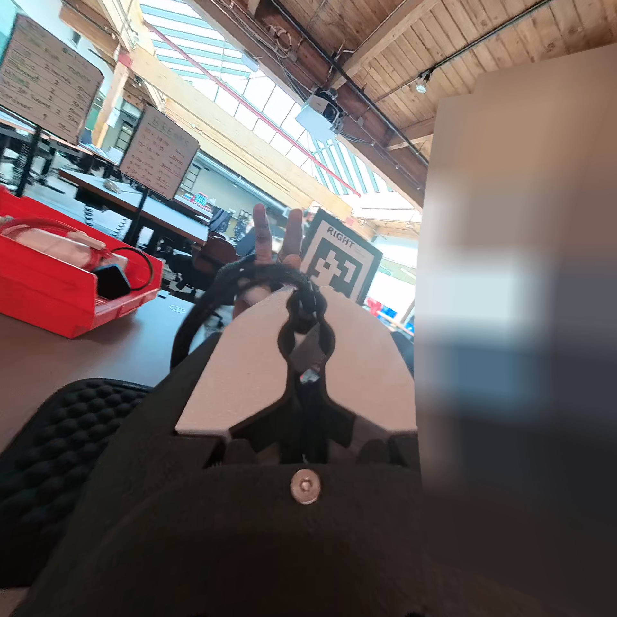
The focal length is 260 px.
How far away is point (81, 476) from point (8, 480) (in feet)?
0.127

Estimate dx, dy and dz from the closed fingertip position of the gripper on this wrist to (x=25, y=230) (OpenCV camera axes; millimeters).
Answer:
(-424, -107, 244)

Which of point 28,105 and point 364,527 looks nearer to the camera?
point 364,527

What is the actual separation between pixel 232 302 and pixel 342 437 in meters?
0.128

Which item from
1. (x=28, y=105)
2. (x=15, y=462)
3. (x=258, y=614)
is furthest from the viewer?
(x=28, y=105)

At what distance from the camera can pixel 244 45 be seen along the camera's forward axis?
327.7cm

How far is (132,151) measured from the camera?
3.836 ft

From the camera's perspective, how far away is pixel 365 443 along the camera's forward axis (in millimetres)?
66

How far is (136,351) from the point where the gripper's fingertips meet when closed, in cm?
37.0

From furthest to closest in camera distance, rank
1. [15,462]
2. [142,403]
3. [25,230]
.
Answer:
[25,230] → [15,462] → [142,403]

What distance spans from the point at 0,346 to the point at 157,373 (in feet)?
0.523

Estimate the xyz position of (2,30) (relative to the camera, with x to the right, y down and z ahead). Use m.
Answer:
(-4.599, -4.184, 3.894)

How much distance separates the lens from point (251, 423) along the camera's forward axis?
65 mm

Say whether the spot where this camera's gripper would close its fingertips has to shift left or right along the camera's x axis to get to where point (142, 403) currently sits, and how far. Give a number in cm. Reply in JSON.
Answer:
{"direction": "left", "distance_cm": 4.4}

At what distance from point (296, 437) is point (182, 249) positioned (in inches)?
110.35

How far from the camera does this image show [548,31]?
6.723 feet

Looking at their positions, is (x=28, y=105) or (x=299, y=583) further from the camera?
(x=28, y=105)

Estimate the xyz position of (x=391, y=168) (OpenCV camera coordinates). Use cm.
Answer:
(143.9, -242.9, 448.3)

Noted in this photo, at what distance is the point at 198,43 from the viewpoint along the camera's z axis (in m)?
4.595

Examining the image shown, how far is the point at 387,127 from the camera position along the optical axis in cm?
416.3

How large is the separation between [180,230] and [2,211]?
1.210m

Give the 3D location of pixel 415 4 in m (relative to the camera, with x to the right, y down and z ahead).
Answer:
(0.886, -2.504, 2.134)

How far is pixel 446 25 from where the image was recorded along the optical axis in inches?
93.46

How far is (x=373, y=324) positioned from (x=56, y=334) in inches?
17.20

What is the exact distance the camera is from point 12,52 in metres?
0.929

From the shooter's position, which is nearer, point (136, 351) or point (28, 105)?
point (136, 351)

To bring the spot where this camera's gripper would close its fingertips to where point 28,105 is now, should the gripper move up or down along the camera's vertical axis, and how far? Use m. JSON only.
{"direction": "up", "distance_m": 0.768}
